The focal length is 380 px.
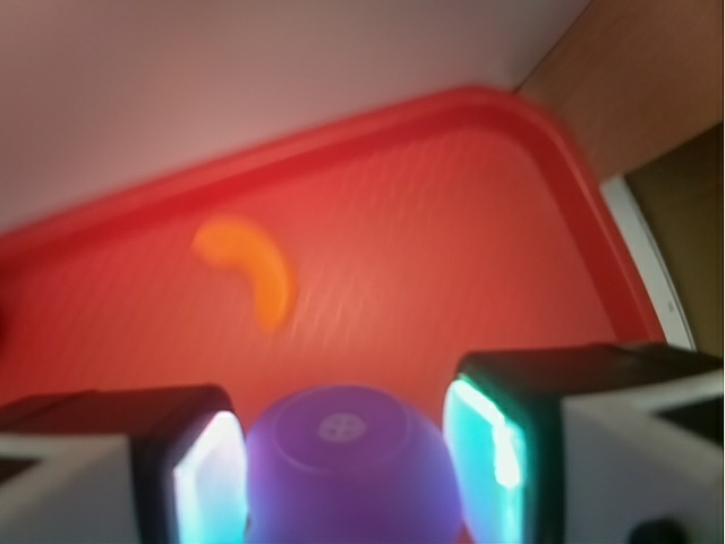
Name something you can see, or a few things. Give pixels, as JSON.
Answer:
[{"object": "purple toy", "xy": [352, 465]}]

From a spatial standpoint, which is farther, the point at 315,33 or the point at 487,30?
the point at 487,30

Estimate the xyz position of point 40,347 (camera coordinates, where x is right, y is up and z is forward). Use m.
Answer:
(-0.143, -0.033, 0.165)

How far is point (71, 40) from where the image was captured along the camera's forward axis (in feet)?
0.327

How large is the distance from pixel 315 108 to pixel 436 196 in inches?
3.03

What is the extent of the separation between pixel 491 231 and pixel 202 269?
150mm

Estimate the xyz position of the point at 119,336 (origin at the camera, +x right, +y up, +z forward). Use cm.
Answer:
(-10.5, -2.7, 17.1)

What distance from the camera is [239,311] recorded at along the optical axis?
17.8 cm

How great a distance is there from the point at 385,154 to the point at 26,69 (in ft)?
0.506

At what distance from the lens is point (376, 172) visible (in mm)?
197

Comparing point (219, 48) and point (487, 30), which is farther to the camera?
point (487, 30)

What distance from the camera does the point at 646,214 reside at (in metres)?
0.214

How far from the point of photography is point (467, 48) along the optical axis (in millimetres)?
170

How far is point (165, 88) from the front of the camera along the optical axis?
13.1 cm

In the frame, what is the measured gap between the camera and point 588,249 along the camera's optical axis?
19.7 cm

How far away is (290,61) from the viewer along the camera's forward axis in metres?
0.141

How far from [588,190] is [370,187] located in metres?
0.115

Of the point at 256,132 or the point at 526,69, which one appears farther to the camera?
the point at 526,69
